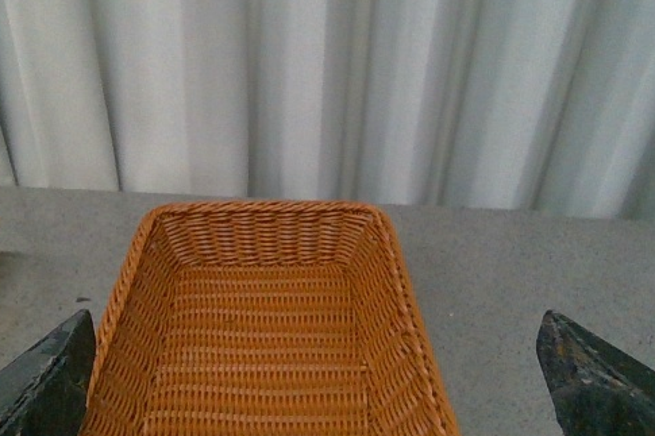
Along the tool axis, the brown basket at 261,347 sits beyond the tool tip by 0.26m.
